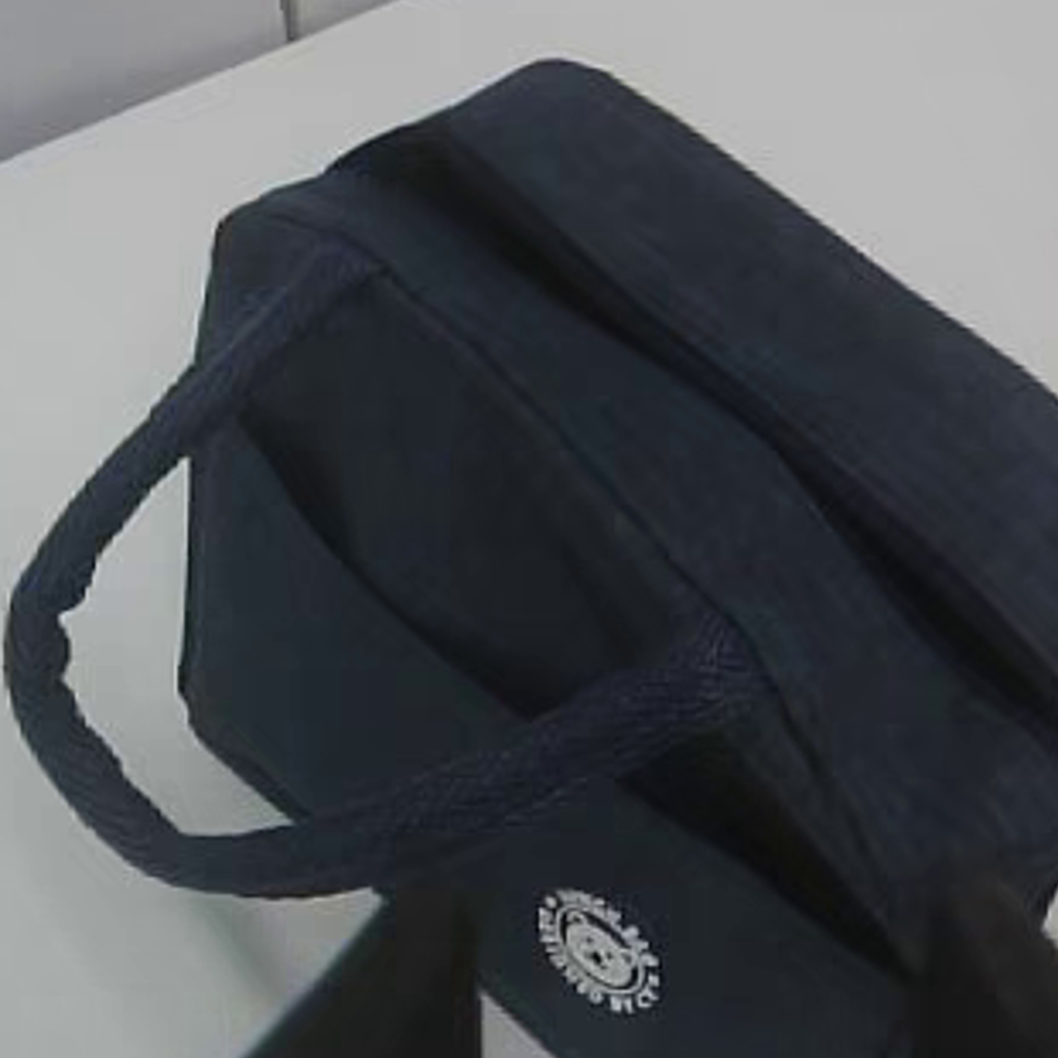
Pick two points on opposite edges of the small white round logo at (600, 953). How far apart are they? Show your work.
Actual span ≈ 3.4 cm
Edges: (545, 898), (651, 1004)
Apparent span = √((651 - 545)² + (1004 - 898)²) = 150 px
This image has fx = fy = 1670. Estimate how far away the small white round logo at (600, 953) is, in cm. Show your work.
Distance from the camera = focal length × actual span / apparent span = 1670 × 3.4 / 150 = 37.9 cm
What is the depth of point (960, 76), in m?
0.691
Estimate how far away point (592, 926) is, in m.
0.376
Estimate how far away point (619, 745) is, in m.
0.293
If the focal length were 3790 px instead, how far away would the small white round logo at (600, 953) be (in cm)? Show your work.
Distance from the camera = focal length × actual span / apparent span = 3790 × 3.4 / 150 = 85.9 cm
